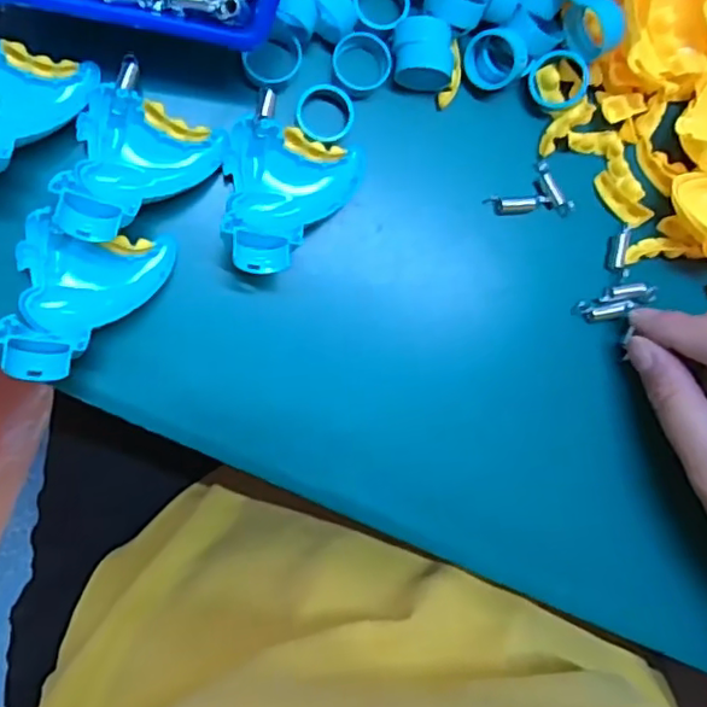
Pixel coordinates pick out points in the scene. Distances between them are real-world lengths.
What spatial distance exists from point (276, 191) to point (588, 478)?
0.634ft

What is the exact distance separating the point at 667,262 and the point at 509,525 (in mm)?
141

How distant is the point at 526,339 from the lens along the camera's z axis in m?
0.322

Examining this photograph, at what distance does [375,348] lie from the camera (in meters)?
0.317

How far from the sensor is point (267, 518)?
37.2 centimetres

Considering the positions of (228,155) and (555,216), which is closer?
(228,155)

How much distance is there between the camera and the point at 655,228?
325 mm

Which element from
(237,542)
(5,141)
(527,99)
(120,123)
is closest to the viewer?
(5,141)

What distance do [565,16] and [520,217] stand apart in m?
0.091

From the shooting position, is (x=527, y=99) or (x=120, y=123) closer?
(x=120, y=123)

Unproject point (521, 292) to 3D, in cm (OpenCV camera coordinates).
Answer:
(7.6, -2.8, 31.8)

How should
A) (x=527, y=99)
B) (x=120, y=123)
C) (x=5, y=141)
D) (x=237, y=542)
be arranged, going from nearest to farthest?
(x=5, y=141) → (x=120, y=123) → (x=527, y=99) → (x=237, y=542)

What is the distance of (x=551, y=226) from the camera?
1.042 ft

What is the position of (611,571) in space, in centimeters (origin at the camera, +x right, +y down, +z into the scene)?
(11.8, 9.9, 33.5)

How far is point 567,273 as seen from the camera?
12.51 inches

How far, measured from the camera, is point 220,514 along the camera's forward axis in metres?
0.387

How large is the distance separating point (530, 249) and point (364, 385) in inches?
3.83

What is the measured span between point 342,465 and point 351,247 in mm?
97

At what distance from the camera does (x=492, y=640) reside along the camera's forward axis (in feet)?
1.031

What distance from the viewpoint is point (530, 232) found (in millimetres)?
317

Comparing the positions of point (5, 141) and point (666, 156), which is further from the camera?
point (666, 156)

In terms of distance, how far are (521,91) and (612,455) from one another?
0.172 m

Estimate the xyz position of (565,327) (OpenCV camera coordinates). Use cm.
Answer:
(9.6, -1.3, 32.1)
